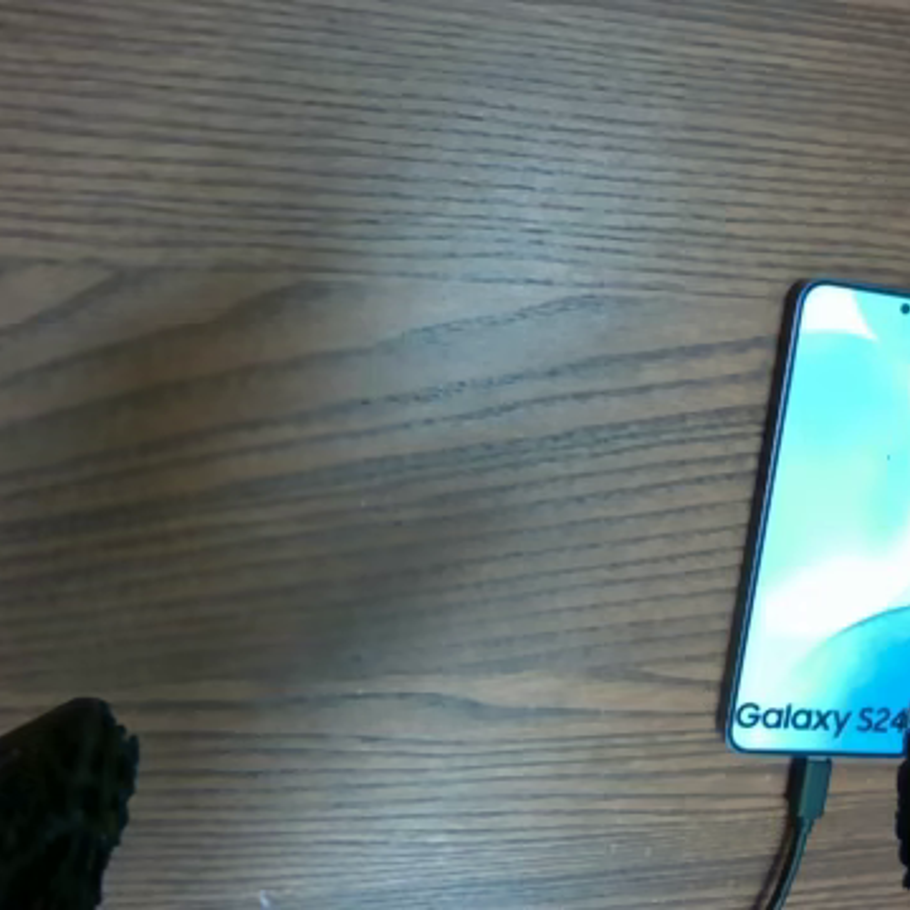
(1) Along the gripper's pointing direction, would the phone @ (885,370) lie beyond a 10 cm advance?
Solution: yes
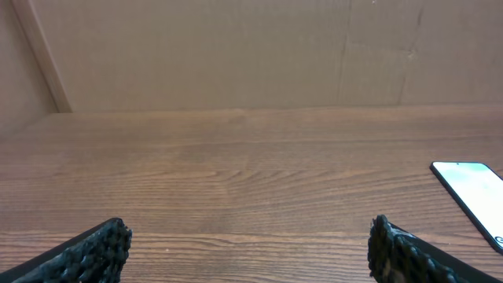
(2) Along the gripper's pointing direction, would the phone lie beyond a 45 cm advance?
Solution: no
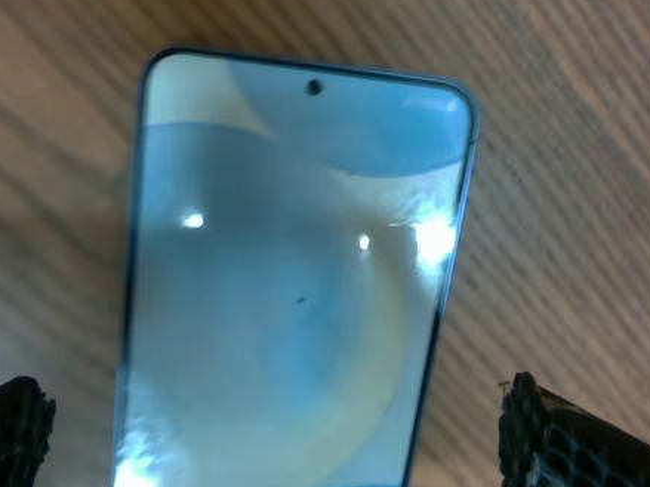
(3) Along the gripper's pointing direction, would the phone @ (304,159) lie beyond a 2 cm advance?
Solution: yes
